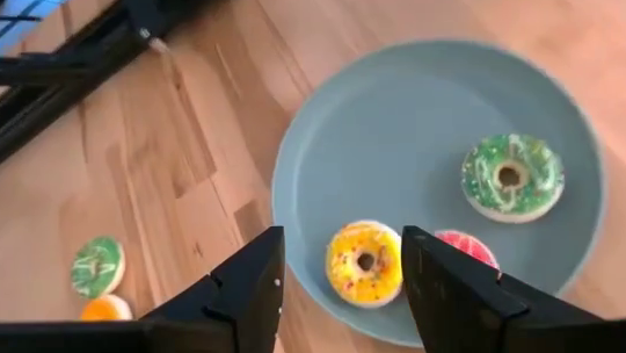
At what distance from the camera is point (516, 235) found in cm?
20.2

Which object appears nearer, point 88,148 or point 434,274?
point 434,274

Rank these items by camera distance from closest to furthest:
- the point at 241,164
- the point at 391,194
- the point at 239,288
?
the point at 239,288 < the point at 391,194 < the point at 241,164

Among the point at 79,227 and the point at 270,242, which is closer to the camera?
the point at 270,242

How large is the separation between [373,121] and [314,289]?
118 mm

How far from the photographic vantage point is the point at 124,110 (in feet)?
1.229

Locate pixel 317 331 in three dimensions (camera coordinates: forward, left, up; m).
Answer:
(0.234, -0.003, -0.096)

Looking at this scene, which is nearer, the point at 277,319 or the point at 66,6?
the point at 277,319

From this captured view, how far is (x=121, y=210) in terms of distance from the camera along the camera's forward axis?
33.3cm

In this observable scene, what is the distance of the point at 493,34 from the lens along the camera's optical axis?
0.249 meters

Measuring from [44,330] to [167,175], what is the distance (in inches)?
12.06

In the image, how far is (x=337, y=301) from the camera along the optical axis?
0.224 metres

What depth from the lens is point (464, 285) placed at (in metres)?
0.071

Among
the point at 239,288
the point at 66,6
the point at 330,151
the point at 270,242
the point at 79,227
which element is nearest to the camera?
the point at 239,288

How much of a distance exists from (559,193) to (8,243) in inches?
19.01

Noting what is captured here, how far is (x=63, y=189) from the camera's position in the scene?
0.374 metres

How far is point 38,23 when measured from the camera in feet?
1.639

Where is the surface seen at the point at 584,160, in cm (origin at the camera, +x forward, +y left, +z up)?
(19.3, -13.9, 0.8)

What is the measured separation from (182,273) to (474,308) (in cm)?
25.9

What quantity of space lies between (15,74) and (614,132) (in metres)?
0.487

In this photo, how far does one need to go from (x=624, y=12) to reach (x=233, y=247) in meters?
0.289

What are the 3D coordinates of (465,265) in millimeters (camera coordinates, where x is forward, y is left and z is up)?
(78, -32, -18)

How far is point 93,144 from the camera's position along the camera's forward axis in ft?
1.240
